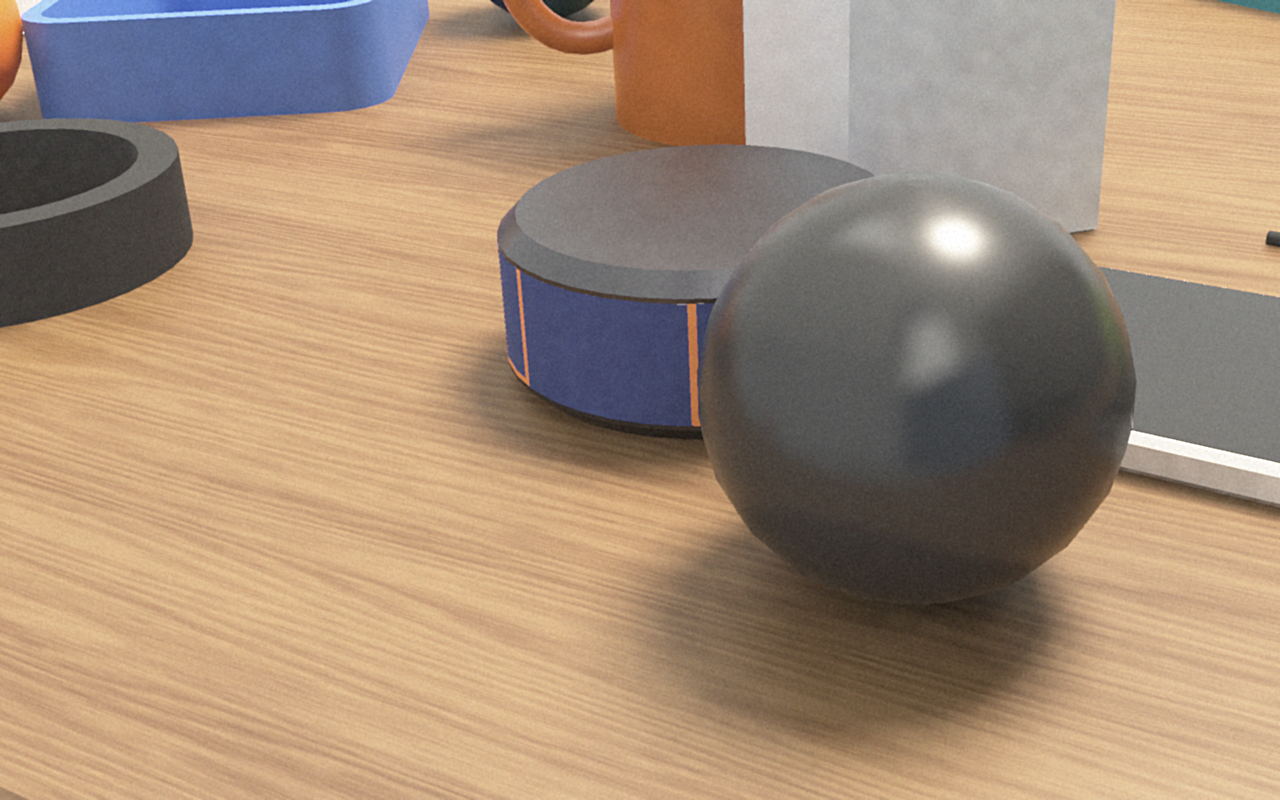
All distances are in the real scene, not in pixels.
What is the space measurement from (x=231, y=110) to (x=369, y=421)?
0.244m

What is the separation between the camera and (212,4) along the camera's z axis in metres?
0.665

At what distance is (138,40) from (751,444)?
36.2 cm

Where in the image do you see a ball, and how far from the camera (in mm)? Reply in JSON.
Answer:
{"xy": [916, 388], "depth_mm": 218}

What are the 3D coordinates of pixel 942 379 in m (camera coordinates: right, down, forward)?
(0.041, -0.003, 0.218)

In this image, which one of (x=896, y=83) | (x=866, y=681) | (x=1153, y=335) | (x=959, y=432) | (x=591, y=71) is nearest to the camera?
(x=959, y=432)

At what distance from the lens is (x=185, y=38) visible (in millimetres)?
522

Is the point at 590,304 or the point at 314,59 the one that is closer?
the point at 590,304

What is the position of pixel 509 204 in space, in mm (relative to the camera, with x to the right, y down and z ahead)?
(-36, -54, 441)

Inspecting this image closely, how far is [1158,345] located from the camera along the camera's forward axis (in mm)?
320

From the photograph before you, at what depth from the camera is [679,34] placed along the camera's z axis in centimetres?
46.6

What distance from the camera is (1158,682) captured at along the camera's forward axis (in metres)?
0.236

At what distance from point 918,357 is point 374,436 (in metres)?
0.136

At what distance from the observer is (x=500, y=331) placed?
14.29 inches

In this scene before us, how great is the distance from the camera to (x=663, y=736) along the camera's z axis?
23.0cm

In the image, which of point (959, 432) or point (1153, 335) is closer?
point (959, 432)

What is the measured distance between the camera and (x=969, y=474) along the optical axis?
0.220 m

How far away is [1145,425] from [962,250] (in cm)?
8.5
